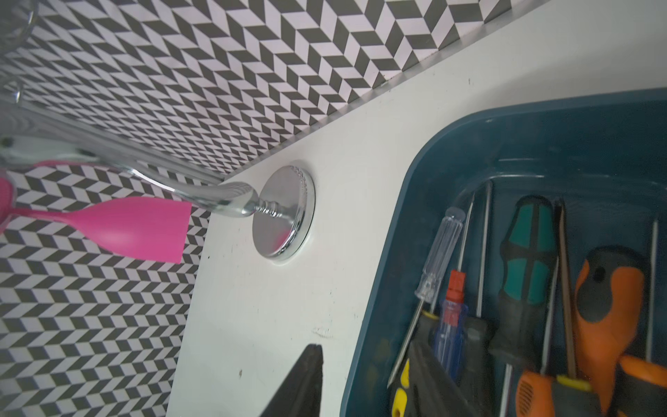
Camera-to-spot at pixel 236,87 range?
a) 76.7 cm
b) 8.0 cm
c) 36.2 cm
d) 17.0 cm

c) 36.2 cm

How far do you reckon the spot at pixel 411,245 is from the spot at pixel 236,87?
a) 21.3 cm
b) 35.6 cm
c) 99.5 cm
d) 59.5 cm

b) 35.6 cm

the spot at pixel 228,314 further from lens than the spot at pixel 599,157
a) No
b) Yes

b) Yes

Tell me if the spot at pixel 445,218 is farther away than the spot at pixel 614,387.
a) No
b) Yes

b) Yes

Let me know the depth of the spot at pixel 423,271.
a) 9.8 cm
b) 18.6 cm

b) 18.6 cm

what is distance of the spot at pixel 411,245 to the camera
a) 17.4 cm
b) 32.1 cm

a) 17.4 cm

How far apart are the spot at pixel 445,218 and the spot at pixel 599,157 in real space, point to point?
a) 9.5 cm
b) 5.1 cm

a) 9.5 cm

